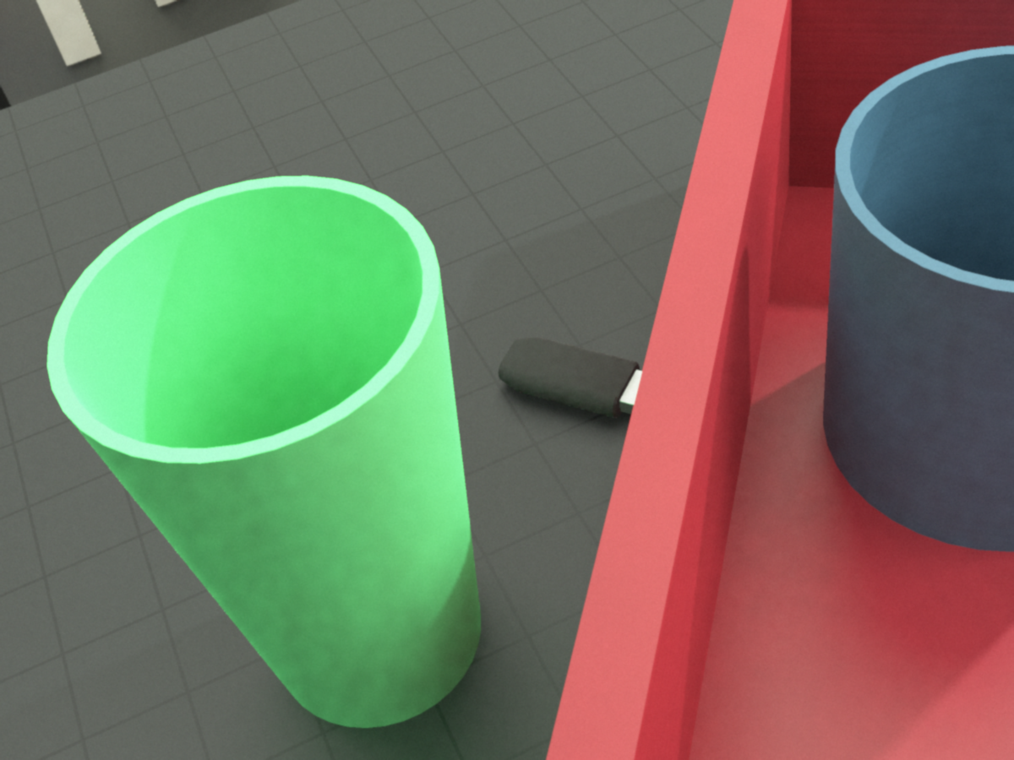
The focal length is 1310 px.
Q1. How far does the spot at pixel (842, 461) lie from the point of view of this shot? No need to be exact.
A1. 325 millimetres

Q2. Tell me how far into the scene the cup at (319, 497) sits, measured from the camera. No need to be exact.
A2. 227 millimetres

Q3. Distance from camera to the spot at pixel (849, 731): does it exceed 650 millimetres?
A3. no

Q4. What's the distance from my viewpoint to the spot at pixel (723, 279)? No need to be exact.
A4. 278 millimetres

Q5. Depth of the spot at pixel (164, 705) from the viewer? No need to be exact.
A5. 315 millimetres

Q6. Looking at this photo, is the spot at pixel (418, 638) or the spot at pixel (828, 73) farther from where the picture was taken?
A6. the spot at pixel (828, 73)

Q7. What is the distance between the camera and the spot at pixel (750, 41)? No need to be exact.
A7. 333 millimetres

